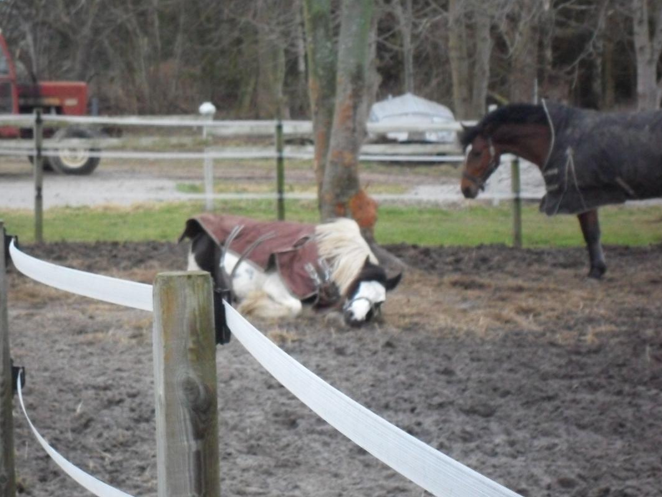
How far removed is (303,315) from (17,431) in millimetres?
4640

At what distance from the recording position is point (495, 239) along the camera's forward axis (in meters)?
21.5

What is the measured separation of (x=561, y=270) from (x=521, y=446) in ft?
30.3

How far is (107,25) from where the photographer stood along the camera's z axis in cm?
5715

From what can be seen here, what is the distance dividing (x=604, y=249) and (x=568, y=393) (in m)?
10.2

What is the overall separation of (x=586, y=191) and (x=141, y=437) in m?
8.05

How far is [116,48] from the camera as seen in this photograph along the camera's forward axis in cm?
6171

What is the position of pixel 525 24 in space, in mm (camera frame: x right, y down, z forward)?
(1908, -2199, 19308)

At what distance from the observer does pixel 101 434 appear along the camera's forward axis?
8.26 metres

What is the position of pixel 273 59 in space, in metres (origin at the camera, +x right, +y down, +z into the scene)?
(-1.53, -5.00, 51.97)

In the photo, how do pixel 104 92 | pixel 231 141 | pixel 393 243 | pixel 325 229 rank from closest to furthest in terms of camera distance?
pixel 325 229 < pixel 393 243 < pixel 231 141 < pixel 104 92

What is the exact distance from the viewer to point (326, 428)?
27.4ft

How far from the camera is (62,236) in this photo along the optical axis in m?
21.2

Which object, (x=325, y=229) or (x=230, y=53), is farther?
(x=230, y=53)

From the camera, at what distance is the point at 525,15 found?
18.1 metres

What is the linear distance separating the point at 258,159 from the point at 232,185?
1193cm

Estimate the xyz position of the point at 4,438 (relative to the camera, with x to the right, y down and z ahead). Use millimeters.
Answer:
(-931, 542, 5597)

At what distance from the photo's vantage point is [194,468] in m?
3.69

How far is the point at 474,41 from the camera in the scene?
150 feet

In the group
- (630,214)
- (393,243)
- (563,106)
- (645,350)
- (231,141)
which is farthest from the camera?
(231,141)

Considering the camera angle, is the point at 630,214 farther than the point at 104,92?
No

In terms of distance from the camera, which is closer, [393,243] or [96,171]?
[393,243]

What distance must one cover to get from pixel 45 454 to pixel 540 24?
767 inches
